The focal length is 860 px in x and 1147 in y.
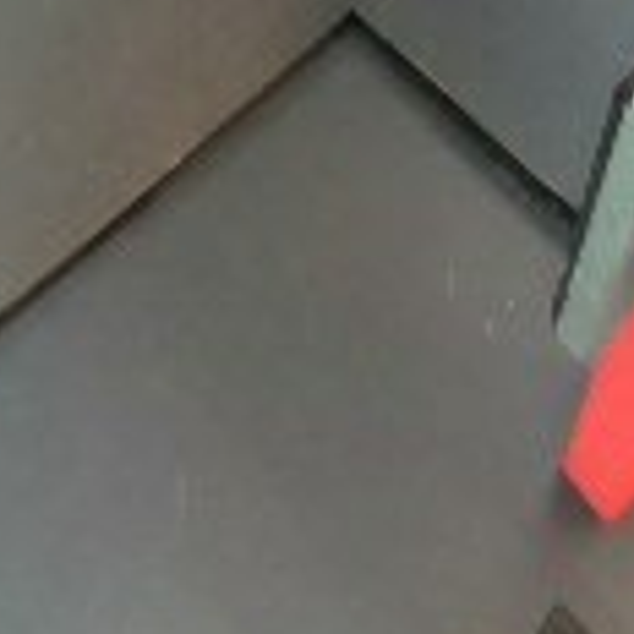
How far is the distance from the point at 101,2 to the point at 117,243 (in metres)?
0.074

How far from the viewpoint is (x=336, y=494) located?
0.308 m

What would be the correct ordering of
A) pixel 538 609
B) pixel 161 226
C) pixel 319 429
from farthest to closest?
pixel 161 226 > pixel 319 429 > pixel 538 609

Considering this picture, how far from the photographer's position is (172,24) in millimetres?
360

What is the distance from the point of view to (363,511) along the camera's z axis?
0.305 meters

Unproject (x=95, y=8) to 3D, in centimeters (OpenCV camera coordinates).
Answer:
(-8.9, -9.4, 34.3)

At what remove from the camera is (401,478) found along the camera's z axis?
31.0 cm

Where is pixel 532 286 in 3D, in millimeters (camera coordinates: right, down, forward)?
(87, -9, 345)

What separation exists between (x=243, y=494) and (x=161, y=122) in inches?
5.02

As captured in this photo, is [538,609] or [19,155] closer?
[538,609]

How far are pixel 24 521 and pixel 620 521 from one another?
0.210 meters

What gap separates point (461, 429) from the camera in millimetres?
318

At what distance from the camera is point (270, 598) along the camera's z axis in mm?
292

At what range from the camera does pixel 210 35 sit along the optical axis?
1.213 feet

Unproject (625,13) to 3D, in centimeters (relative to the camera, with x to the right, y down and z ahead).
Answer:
(12.5, -9.2, 33.8)

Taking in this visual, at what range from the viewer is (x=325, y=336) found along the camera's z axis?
337 millimetres

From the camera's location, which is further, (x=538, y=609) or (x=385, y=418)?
(x=385, y=418)

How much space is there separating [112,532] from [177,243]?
0.097 metres

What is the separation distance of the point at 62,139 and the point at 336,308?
4.73 inches

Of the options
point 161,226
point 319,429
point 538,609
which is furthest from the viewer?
point 161,226

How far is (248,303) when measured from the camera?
1.129 feet

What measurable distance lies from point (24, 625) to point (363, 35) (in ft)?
0.811

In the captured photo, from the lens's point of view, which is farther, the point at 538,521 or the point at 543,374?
the point at 543,374
